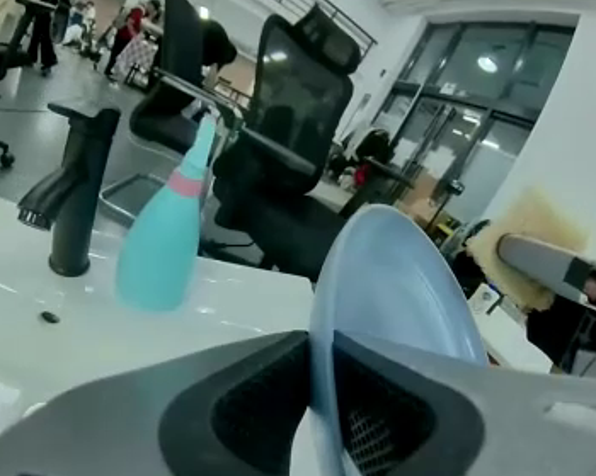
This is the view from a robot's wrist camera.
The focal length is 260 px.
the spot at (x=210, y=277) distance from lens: 34.1 centimetres
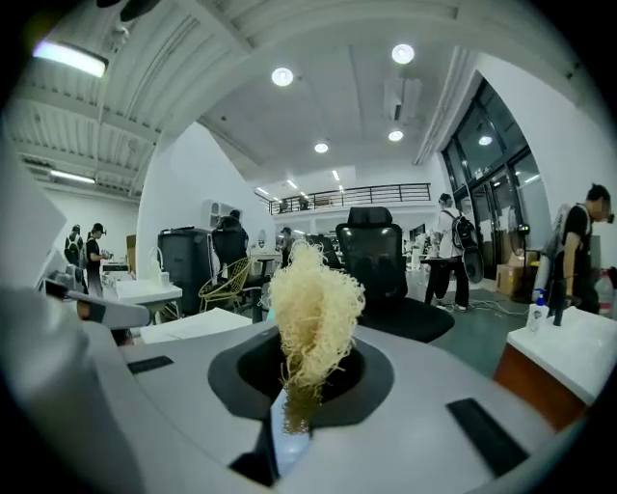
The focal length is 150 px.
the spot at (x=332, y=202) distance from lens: 573.1 centimetres
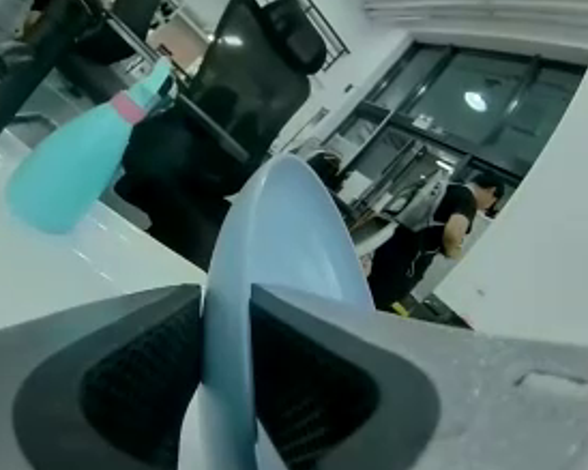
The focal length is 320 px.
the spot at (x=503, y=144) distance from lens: 359.1 centimetres
